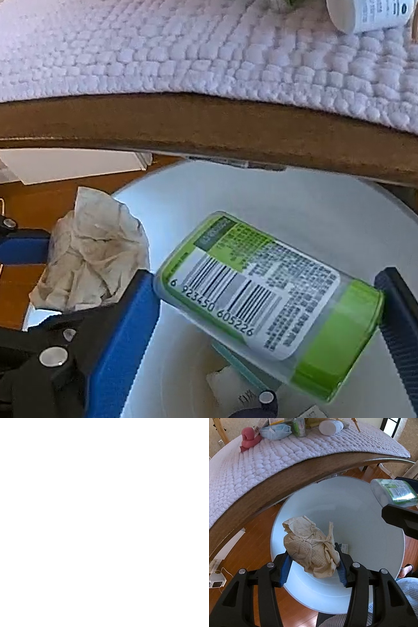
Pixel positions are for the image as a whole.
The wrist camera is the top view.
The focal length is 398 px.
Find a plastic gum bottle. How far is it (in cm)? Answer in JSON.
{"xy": [268, 294], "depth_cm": 10.3}
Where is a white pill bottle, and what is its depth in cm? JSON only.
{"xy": [368, 1], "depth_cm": 16.8}
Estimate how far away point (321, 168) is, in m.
0.17
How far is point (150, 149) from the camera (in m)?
0.19
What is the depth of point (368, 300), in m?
0.10
